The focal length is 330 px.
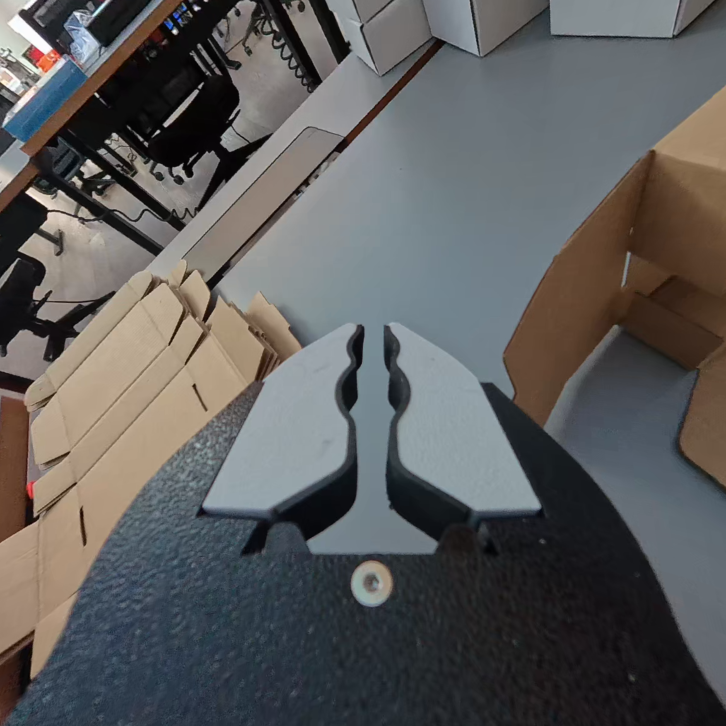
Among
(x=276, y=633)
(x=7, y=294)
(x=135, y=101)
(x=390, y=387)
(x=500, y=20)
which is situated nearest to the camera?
(x=276, y=633)

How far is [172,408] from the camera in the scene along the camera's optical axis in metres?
0.316

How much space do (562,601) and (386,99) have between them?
49.4 cm

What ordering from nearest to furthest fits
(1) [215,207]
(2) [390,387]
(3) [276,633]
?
(3) [276,633] < (2) [390,387] < (1) [215,207]

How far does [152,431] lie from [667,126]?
0.463 metres

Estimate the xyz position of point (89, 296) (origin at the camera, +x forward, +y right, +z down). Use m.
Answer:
(2.494, -1.979, -0.488)

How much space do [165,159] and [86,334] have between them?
1624 mm

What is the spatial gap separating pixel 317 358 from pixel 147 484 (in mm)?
53

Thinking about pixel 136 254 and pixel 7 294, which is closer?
pixel 7 294

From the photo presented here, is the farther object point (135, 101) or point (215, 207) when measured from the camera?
point (135, 101)

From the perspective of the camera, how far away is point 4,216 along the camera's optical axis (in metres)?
1.215

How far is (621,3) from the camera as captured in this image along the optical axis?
9.44 inches

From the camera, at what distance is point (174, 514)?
0.209ft

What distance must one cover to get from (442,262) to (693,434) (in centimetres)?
17.7

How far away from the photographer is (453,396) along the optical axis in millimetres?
88

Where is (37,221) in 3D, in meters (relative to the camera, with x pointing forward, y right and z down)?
(1.269, -1.201, -0.527)

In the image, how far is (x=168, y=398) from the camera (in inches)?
12.78

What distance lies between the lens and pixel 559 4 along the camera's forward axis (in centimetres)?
27.0

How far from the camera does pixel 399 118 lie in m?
0.358

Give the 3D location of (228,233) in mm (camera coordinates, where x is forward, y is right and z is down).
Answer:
(429, -170, -166)

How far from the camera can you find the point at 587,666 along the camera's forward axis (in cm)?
4.1

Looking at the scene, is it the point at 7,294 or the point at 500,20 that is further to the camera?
the point at 7,294

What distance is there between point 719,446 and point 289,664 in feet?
0.631
